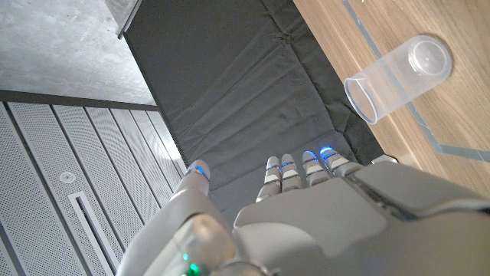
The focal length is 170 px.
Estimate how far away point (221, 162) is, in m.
0.896
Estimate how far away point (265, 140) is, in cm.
78.9
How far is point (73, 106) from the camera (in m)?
1.296
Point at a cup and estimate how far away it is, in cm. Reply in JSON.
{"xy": [412, 69], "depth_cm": 22.3}
